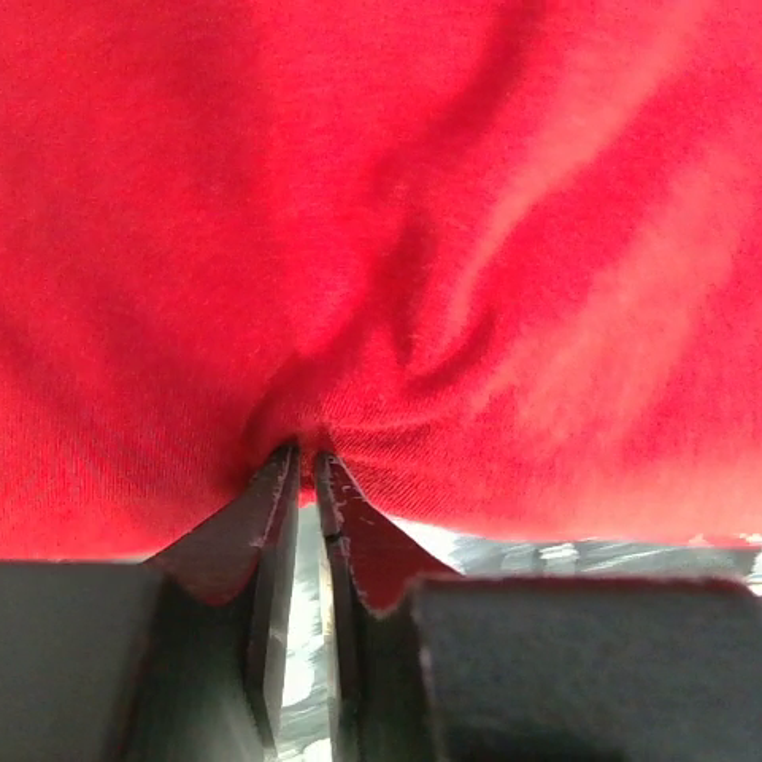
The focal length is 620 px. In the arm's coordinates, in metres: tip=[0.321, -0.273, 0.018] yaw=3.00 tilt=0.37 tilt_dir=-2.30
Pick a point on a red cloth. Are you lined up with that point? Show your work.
Red cloth: pixel (486, 246)
Where the gripper would land: (302, 466)
Offset right in the image ≈ 0.038 m
Offset up in the image ≈ 0.053 m
Image right, in the arm's axes = (cos(yaw), sin(yaw)) = (cos(3.00), sin(3.00)) = (-0.990, 0.141)
Image up, in the arm's axes = (-sin(yaw), cos(yaw)) = (-0.141, -0.990)
Move = offset right × image right + offset up × image up = 0.038 × (-0.990, 0.141) + 0.053 × (-0.141, -0.990) = (-0.045, -0.047) m
Target = tip + move = (0.321, -0.273) + (-0.045, -0.047) = (0.276, -0.320) m
Distance to move = √((-0.045)² + (-0.047)²) = 0.065 m
Lined up (within 0.02 m)? 0.065 ≥ 0.02, so no
